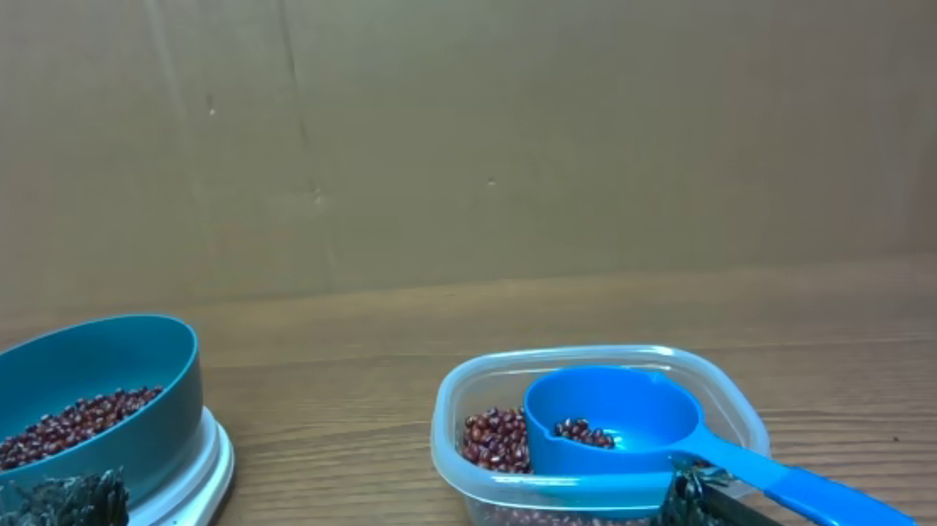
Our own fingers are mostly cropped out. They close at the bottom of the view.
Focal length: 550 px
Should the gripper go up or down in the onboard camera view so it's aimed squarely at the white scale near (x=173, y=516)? Down.
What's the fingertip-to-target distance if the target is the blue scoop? 10.3 in.
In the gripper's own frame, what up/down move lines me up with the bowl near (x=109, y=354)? 5.1 in down.
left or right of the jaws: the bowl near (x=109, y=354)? Left.
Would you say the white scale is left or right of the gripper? Left.
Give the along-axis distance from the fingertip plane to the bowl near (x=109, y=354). 10.9 in.
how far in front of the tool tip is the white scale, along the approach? 6.6 in.
